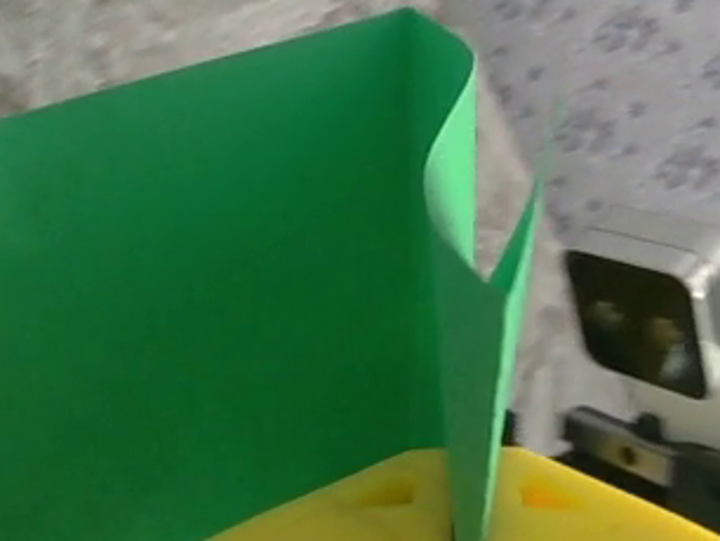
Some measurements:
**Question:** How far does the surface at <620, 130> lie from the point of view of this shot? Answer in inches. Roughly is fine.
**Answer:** The camera sees the surface at <620, 130> at a depth of 27 in.

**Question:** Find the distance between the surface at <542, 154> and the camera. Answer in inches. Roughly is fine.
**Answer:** Along the camera's viewing axis, the surface at <542, 154> is 28 in out.

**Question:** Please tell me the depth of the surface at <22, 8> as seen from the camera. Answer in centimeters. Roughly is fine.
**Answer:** The surface at <22, 8> has a depth from the camera of 38 cm.

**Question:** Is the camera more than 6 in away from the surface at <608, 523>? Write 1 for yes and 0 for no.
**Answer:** 0

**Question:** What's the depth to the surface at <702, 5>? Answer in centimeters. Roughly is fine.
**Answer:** Measured from the camera, the surface at <702, 5> is 63 cm away.

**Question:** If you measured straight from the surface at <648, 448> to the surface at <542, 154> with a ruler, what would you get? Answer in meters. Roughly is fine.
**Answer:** The surface at <542, 154> lies at a distance from the surface at <648, 448> of about 0.49 m.

